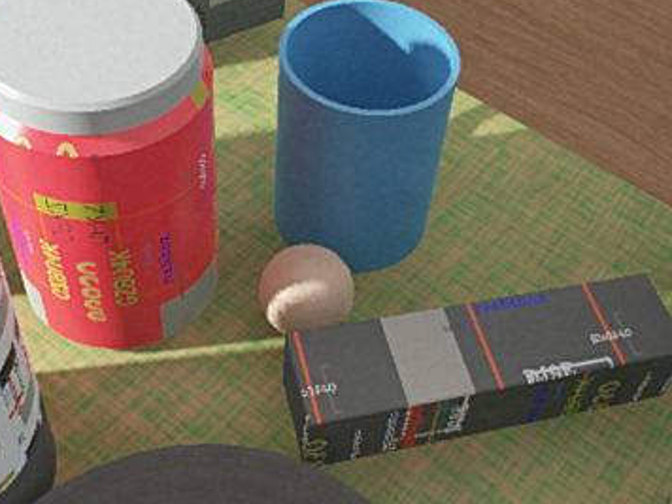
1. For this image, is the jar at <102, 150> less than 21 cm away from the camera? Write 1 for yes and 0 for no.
0
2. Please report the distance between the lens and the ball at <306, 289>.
roughly 42.2 cm
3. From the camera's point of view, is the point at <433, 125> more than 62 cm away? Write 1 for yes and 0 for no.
0
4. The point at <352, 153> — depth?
roughly 41.5 cm
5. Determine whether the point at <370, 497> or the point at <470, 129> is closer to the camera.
the point at <370, 497>
